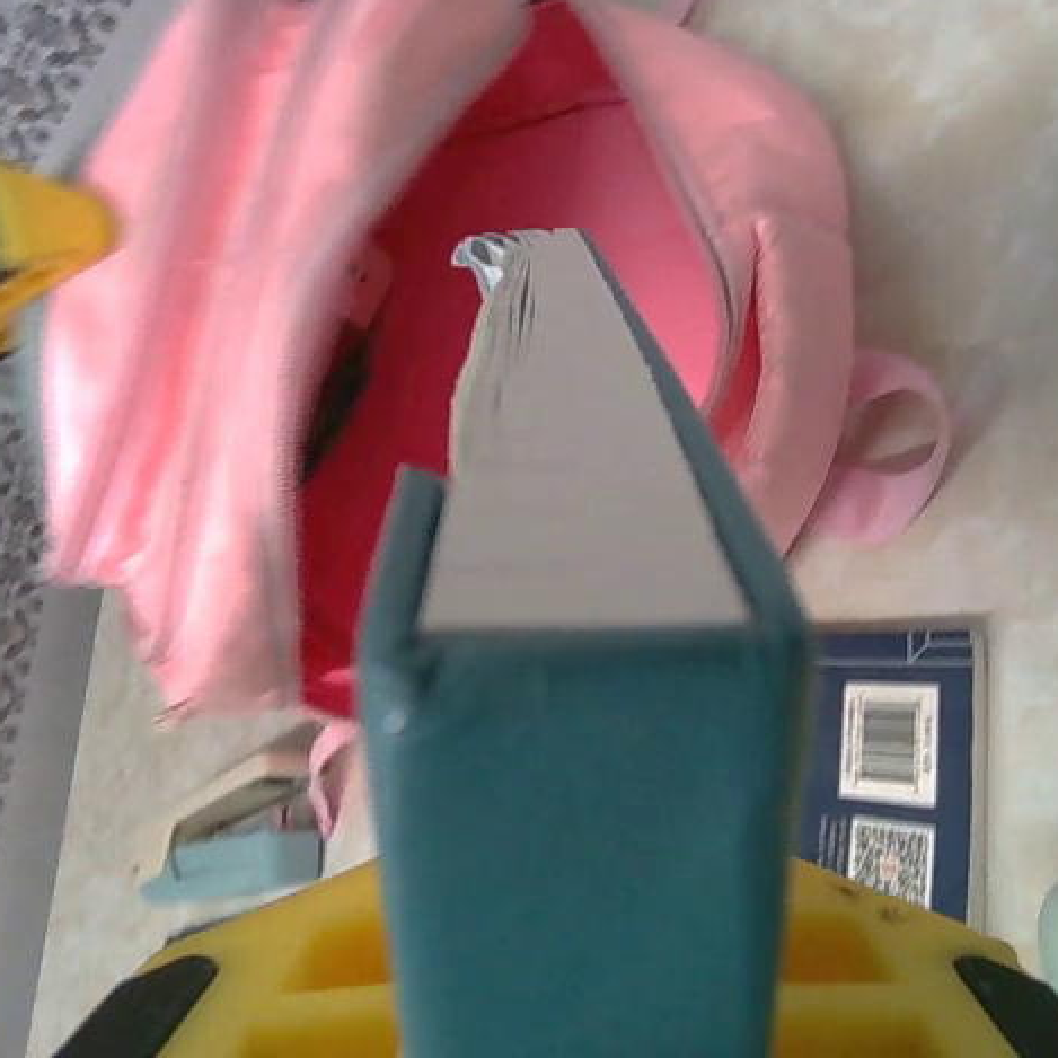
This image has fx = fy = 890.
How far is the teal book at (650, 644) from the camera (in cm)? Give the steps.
Real size ≈ 2.1 cm
Edges: (362, 644), (808, 644)
Size in pixels = 808 − 362 = 446 px
Distance = focal length × real size / size in pixels = 890 × 2.1 / 446 = 4.2 cm
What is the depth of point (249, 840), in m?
0.451
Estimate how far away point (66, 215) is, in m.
0.269
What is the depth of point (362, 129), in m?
0.251
